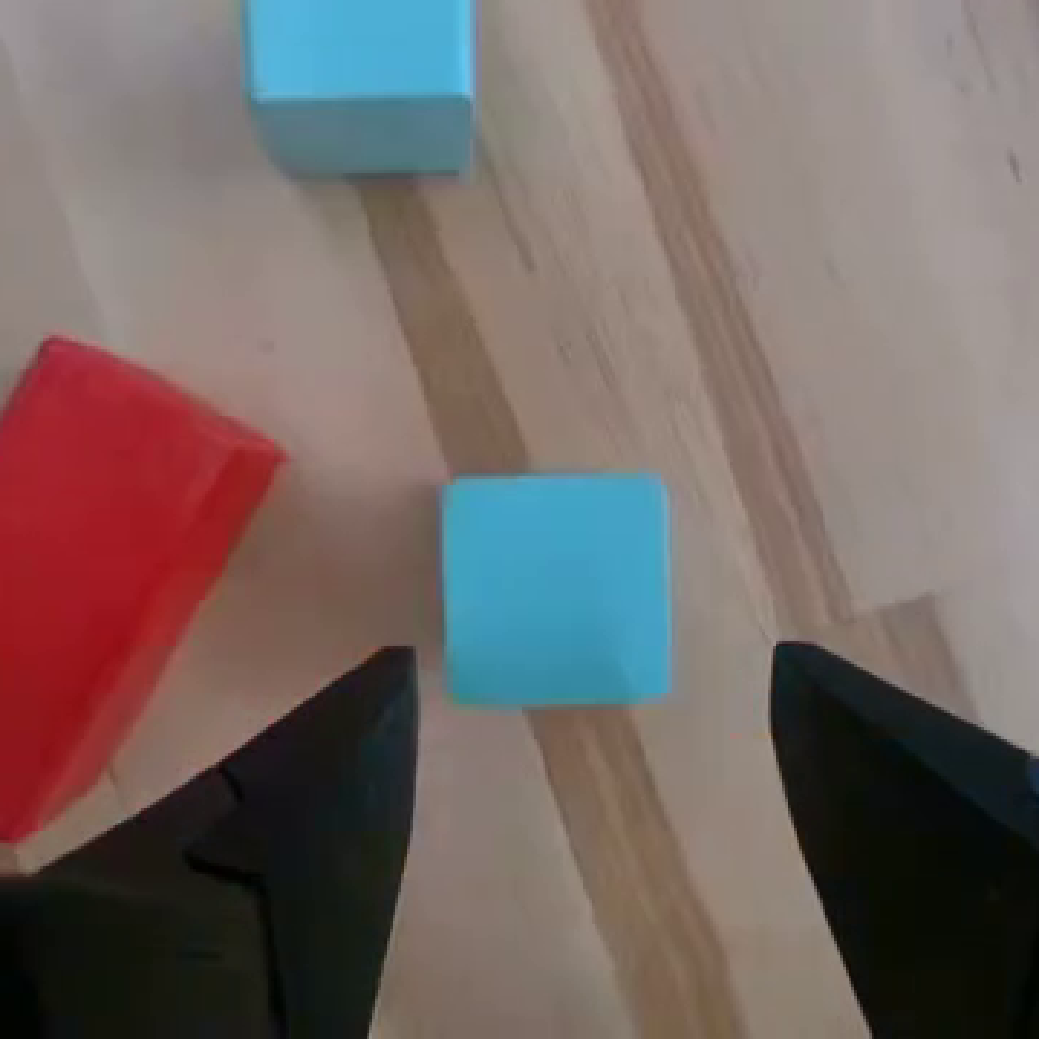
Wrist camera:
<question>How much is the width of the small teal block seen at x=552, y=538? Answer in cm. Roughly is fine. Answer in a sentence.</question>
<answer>A gripper closing on the small teal block seen at x=552, y=538 needs an opening of about 3cm.</answer>
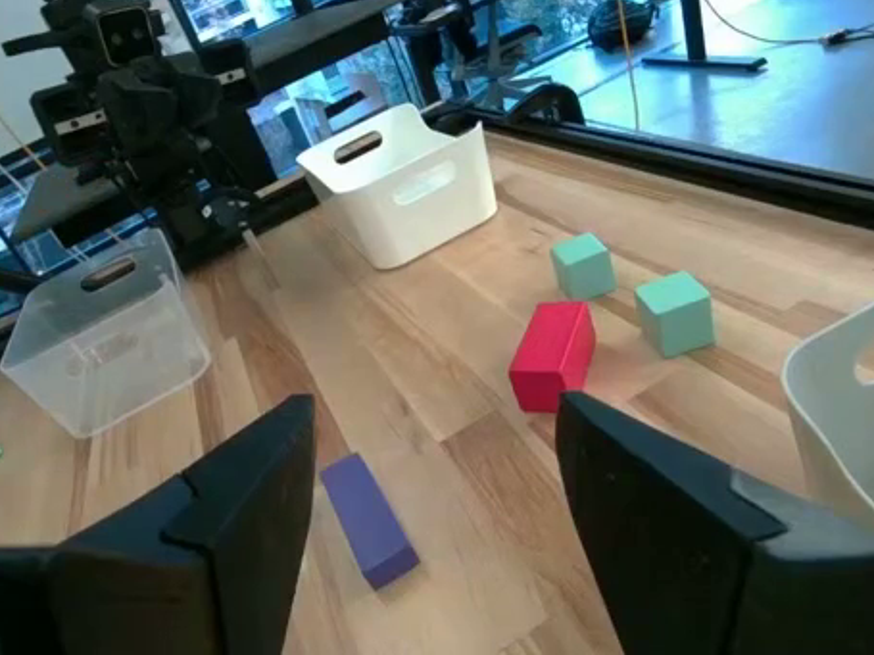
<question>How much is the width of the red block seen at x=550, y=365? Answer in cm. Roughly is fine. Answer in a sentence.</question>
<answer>A gripper closing on the red block seen at x=550, y=365 needs an opening of about 4cm.</answer>
